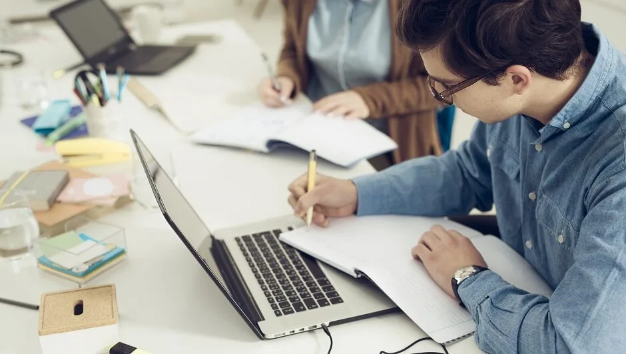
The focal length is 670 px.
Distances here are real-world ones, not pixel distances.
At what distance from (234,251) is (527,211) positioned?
55 centimetres

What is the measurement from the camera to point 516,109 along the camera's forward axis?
1.07 m

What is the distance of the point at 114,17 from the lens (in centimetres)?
230

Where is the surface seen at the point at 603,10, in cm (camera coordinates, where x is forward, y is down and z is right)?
(247, -61, 107)

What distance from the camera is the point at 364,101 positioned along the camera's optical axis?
1.85 m

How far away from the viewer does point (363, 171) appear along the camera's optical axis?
158 cm

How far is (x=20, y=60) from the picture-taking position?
2.23 m

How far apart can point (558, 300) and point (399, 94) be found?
42.8 inches

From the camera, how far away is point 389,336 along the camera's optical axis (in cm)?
104

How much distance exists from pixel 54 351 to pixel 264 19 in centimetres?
433

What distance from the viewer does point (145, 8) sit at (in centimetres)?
239

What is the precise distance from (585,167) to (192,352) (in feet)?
2.16

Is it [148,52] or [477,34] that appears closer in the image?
[477,34]

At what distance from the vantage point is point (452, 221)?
1461 mm

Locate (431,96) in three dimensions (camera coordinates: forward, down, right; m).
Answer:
(1.93, -0.23, 0.34)

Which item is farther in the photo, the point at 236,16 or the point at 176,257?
the point at 236,16

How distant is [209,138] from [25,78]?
0.66 m

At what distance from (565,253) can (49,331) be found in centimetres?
81

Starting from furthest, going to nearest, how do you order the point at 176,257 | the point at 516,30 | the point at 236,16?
the point at 236,16 → the point at 176,257 → the point at 516,30

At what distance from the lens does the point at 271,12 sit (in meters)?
5.23

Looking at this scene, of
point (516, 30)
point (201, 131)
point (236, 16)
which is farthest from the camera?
point (236, 16)

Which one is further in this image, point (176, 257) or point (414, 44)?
point (176, 257)

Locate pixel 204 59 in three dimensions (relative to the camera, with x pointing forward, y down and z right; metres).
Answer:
(2.28, -0.40, -0.37)
